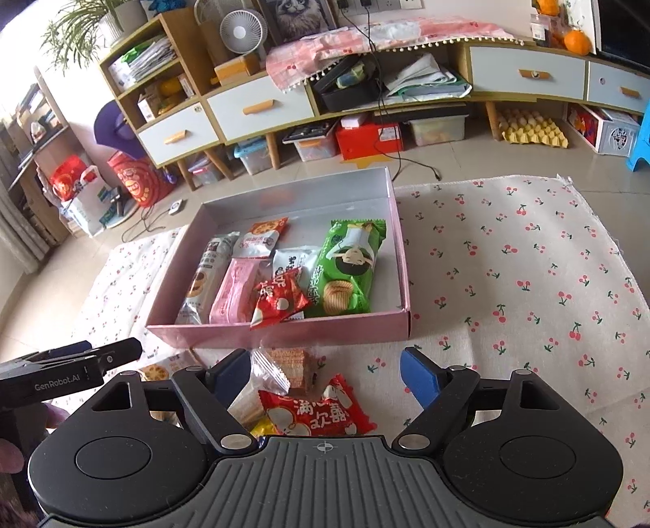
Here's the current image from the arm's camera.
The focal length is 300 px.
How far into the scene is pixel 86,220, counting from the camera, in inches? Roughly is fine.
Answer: 54
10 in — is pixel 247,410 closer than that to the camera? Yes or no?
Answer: Yes
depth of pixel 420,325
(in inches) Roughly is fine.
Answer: 10
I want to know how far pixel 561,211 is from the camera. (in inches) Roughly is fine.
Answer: 10
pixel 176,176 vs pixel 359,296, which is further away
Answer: pixel 176,176
